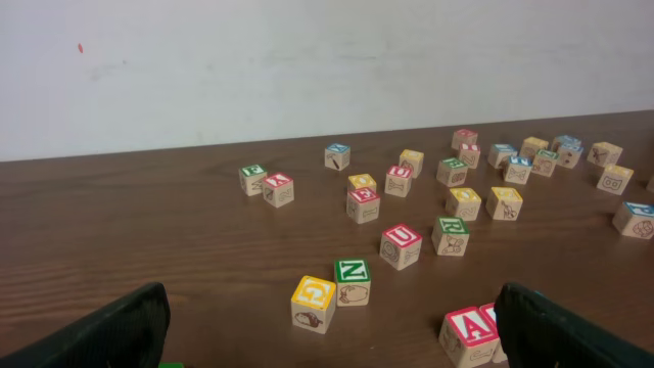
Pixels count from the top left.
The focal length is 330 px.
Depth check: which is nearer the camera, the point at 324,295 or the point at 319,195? point at 324,295
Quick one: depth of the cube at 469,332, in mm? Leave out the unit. 242
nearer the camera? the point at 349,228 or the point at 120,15 point at 349,228
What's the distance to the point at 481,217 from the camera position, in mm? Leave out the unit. 417
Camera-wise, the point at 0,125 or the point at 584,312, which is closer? point at 584,312
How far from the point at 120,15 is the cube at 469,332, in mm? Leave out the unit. 585
